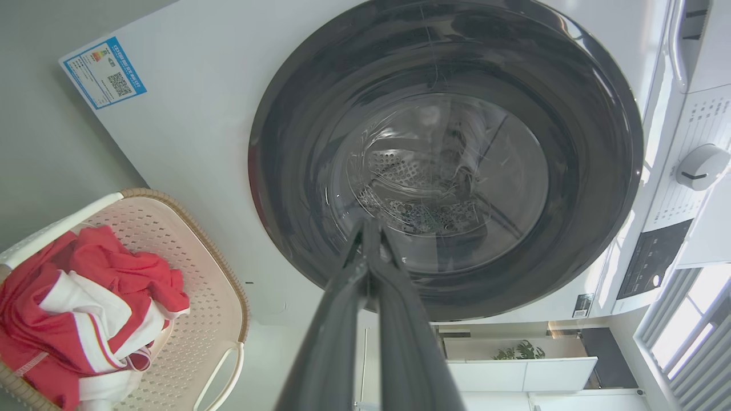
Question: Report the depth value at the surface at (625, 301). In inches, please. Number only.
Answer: 18.8

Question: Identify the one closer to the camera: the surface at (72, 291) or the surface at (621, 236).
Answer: surface at (72, 291)

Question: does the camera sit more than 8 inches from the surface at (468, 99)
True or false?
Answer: True.

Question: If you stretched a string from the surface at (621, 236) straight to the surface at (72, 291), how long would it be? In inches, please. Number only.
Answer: 27.5

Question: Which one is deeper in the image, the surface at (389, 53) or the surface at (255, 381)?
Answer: surface at (255, 381)

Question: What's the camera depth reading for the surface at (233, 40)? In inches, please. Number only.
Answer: 11.7

